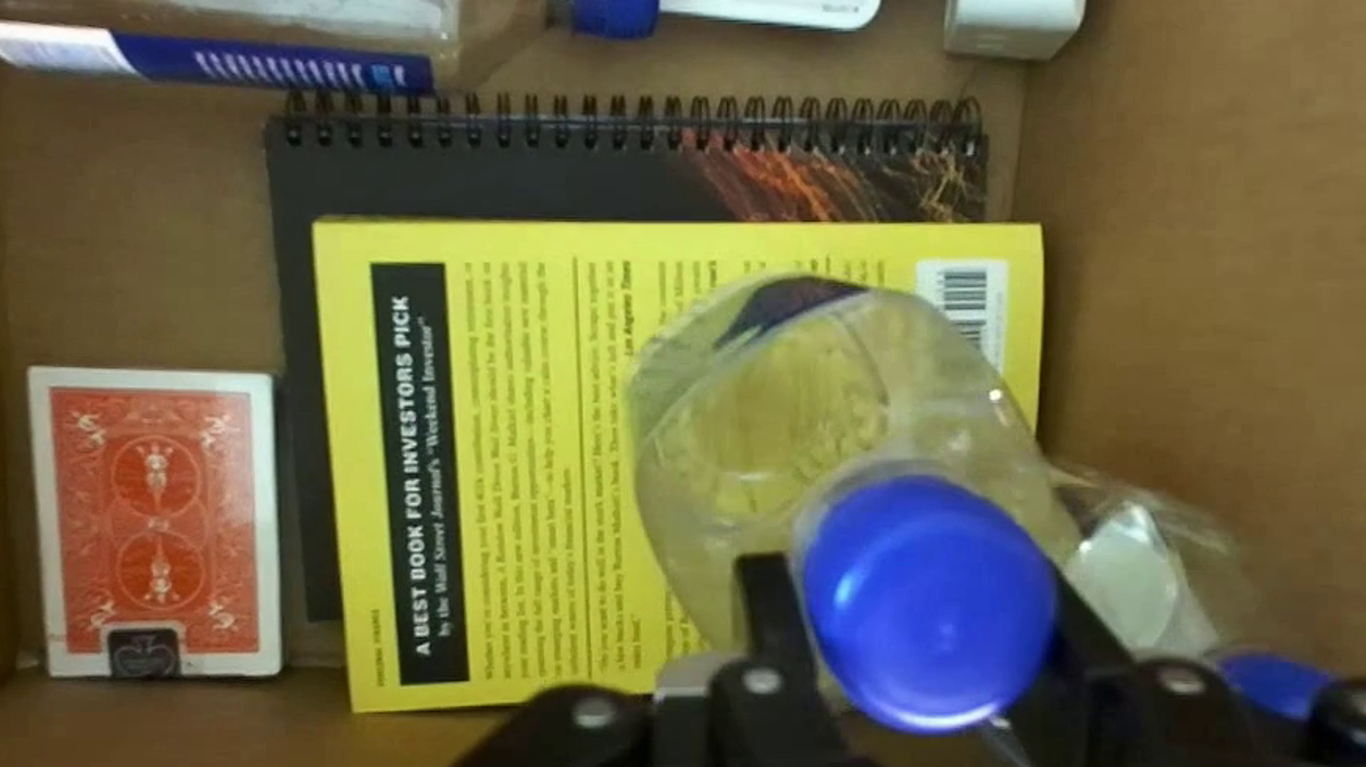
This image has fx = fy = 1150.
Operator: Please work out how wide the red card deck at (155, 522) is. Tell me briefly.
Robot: Roughly 6.6 cm.
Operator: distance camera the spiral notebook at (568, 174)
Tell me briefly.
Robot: 34.1 cm or so.
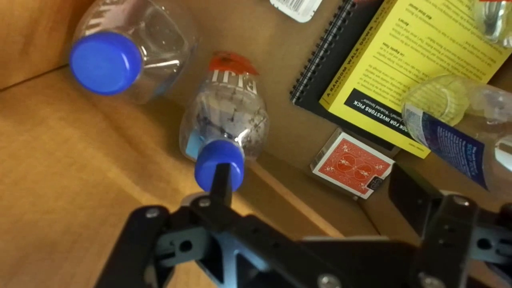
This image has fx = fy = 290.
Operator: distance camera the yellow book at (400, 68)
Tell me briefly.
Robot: 29.9 cm or so.
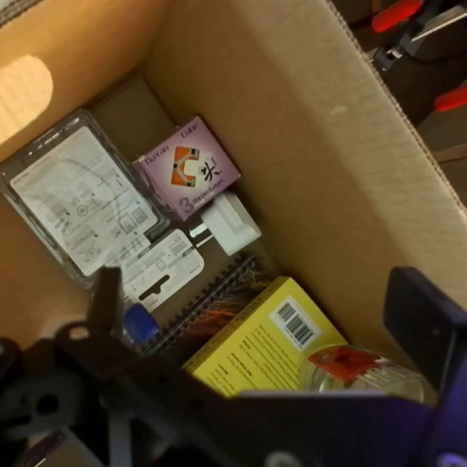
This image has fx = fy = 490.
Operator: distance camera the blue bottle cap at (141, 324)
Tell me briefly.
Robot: 39.5 cm or so.
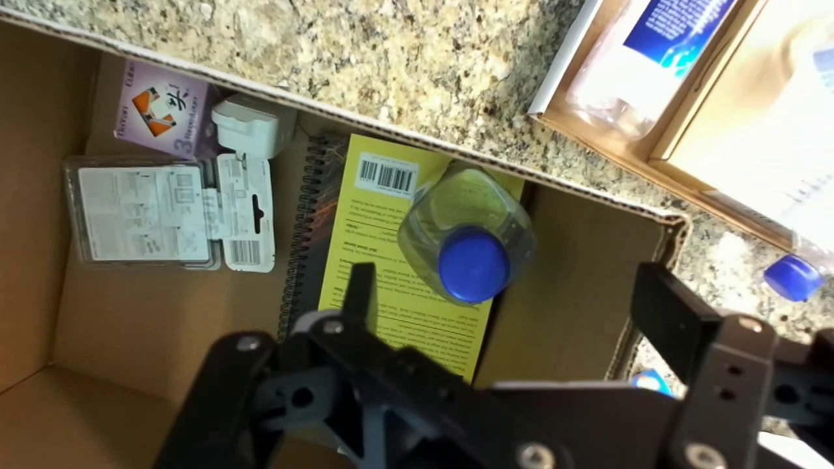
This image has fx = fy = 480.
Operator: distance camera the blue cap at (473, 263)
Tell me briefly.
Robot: 19.6 cm or so.
